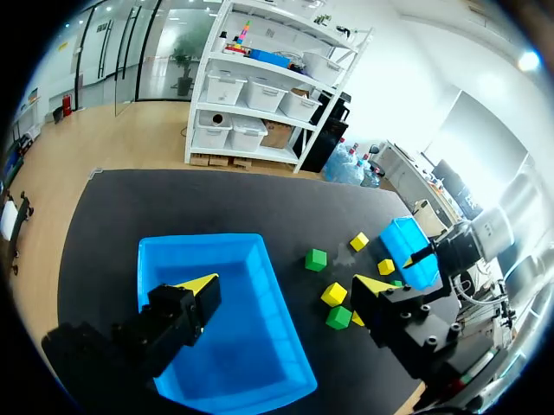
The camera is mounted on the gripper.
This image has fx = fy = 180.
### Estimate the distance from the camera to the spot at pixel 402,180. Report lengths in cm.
Approximately 269.6 cm

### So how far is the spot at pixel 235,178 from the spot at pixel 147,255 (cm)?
Approximately 27.9 cm

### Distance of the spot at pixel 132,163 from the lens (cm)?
Approximately 113.8 cm

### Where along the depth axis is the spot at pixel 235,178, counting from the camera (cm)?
Approximately 42.0 cm

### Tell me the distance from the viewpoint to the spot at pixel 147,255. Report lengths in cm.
Approximately 18.5 cm

